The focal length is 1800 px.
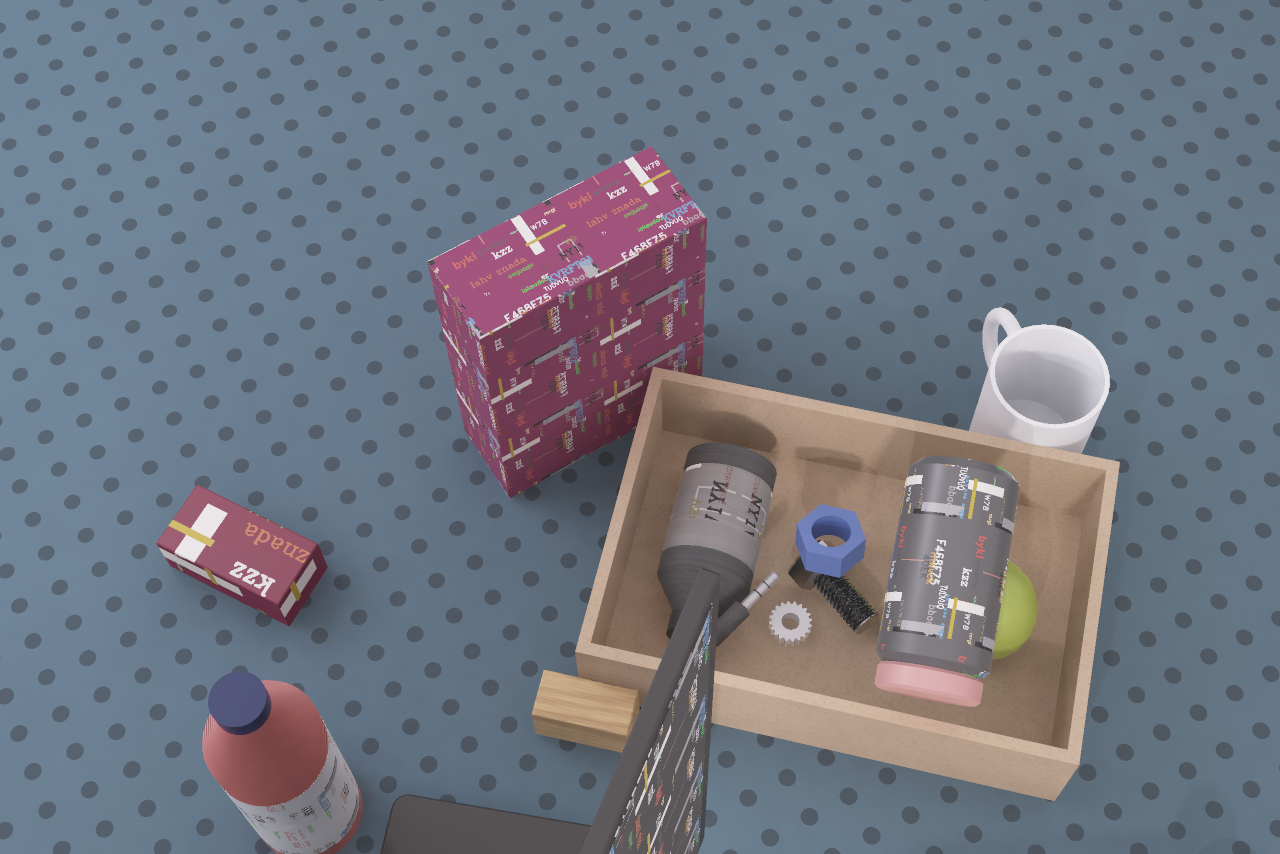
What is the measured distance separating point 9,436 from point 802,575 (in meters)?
0.548

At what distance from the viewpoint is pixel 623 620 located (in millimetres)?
1158

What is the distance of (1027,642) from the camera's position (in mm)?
1147

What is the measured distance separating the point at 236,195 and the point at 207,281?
75 millimetres

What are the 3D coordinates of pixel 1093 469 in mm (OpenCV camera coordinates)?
(284, 27, 1126)

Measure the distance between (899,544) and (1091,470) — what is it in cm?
15.3

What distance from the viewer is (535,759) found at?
112.0cm

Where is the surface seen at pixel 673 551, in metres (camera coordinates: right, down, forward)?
(0.021, 0.078, 1.124)

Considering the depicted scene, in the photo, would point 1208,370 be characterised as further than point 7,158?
No

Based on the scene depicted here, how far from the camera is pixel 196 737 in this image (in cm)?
113.0

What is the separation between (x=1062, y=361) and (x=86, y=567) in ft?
2.143

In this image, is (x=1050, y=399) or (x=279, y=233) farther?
(x=279, y=233)

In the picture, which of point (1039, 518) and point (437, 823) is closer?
point (437, 823)

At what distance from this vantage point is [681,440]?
3.994 ft

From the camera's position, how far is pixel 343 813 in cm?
106.1

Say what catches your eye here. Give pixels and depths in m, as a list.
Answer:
- bottle (716, 524): 1.123 m
- block (585, 711): 1.093 m

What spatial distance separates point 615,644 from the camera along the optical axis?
45.31 inches

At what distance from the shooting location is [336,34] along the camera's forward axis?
4.551 ft
